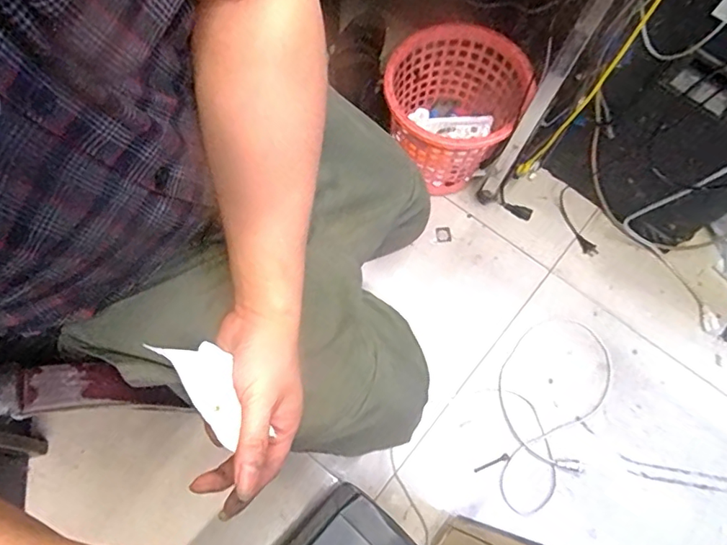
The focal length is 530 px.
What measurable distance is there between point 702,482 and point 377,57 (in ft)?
3.727

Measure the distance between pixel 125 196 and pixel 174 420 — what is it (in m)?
0.802

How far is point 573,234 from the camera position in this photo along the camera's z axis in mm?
1234

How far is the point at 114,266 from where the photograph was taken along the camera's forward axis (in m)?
0.376

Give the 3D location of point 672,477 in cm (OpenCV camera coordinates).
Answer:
(58.8, 39.6, 107.0)

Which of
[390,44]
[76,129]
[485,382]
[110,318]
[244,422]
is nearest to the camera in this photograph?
[76,129]

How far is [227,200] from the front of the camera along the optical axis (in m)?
0.391

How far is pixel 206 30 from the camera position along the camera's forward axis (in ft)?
1.129

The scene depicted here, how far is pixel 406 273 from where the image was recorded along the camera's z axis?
1.161m

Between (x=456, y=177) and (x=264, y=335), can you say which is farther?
(x=456, y=177)

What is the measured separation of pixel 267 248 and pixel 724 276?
1.186 m

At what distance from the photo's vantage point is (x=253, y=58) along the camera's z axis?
342 mm

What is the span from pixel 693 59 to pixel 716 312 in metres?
0.561

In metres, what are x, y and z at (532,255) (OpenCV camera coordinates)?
(0.365, -0.034, 1.217)

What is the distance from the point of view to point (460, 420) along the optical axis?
1.082 meters

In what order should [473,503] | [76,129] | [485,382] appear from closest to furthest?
[76,129] → [473,503] → [485,382]

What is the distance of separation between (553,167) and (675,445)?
61.8cm

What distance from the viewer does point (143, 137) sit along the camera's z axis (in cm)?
31.9

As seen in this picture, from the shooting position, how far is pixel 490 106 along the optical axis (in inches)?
46.19

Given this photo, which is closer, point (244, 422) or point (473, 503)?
point (244, 422)

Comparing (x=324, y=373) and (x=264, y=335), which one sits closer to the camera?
(x=264, y=335)

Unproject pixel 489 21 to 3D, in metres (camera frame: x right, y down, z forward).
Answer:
(0.230, -0.465, 1.047)

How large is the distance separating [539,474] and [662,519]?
0.232m
